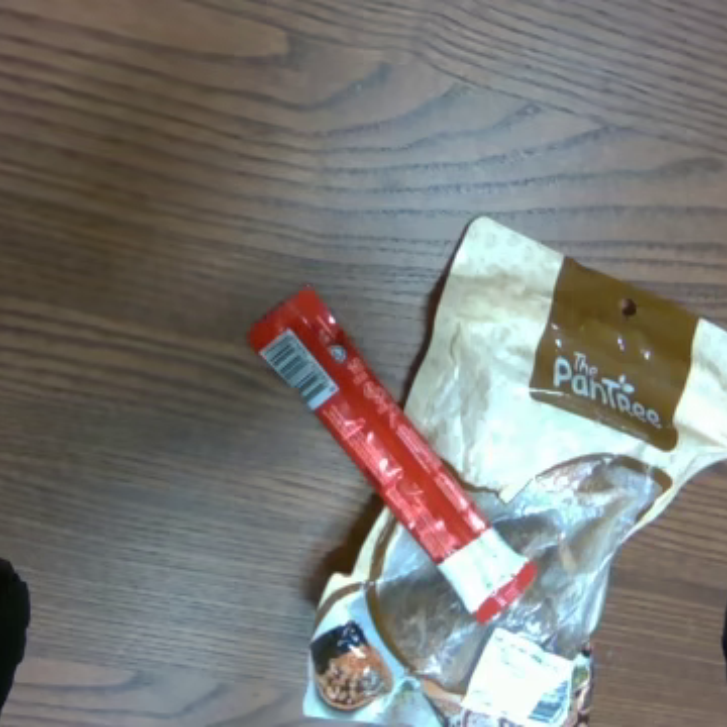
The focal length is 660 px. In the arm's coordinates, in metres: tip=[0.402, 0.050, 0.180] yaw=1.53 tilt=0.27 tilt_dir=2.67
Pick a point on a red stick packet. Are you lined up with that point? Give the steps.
Red stick packet: at (297, 340)
Where the gripper would land: (314, 356)
Gap right in the image ≈ -0.006 m
Gap up in the image ≈ 0.006 m
Image right, in the arm's axes = (cos(yaw), sin(yaw)) = (cos(1.53), sin(1.53)) = (0.041, 0.999)
Image up, in the arm's axes = (-sin(yaw), cos(yaw)) = (-0.999, 0.041)
Move = gap right × image right + gap up × image up = -0.006 × (0.041, 0.999) + 0.006 × (-0.999, 0.041) = (-0.006, -0.006) m
Target = tip + move = (0.402, 0.050) + (-0.006, -0.006) = (0.396, 0.044) m
Length of the move = √((-0.006)² + (-0.006)²) = 0.008 m
Lined up (within 0.02 m)? 0.008 < 0.02, so yes
